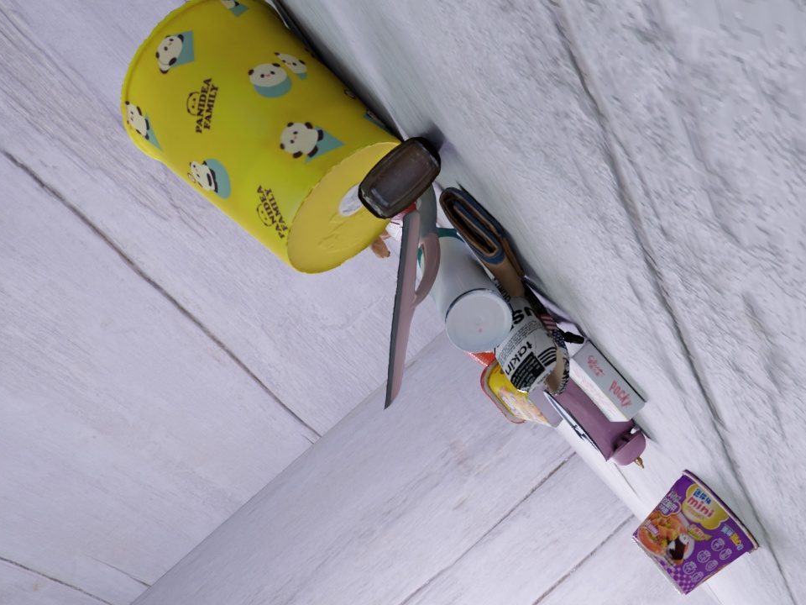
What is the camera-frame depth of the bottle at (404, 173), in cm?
71.8
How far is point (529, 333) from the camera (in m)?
0.779
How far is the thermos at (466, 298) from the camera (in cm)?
83.9
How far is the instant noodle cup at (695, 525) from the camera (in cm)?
85.3
